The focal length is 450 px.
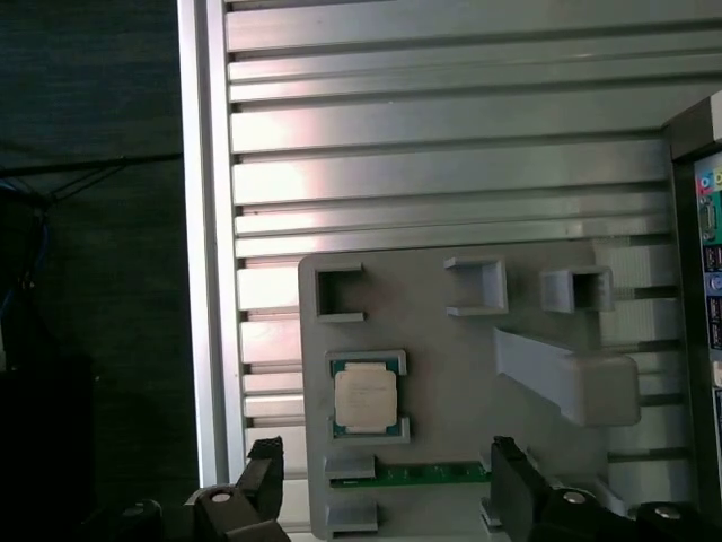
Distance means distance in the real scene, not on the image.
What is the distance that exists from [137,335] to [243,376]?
99.4 centimetres

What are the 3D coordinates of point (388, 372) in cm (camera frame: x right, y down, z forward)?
(2.1, 6.7, 31.2)

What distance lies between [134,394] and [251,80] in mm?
1085

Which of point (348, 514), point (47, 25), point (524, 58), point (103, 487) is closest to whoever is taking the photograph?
point (348, 514)

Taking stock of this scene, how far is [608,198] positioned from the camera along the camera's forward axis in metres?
0.333

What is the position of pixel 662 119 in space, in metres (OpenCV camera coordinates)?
(0.228, -0.117, 0.332)

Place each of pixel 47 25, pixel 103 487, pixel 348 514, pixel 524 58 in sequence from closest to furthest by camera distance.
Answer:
pixel 348 514 < pixel 524 58 < pixel 103 487 < pixel 47 25

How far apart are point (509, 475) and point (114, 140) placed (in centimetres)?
138.3

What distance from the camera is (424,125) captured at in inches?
13.30

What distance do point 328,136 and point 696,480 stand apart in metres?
0.363

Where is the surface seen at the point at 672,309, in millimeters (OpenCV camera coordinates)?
(233, 25, 329)

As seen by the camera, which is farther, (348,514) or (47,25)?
(47,25)

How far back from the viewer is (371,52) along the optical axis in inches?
13.44

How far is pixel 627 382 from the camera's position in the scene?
18.5cm

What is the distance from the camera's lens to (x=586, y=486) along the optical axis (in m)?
0.319

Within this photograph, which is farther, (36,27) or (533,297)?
(36,27)

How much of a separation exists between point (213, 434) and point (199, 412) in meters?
0.020

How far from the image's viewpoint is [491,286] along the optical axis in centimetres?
30.7

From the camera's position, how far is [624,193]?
332 mm

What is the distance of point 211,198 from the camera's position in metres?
0.345

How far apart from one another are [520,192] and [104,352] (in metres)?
1.204

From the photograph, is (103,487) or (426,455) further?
(103,487)

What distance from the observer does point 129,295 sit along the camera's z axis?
119.8 cm
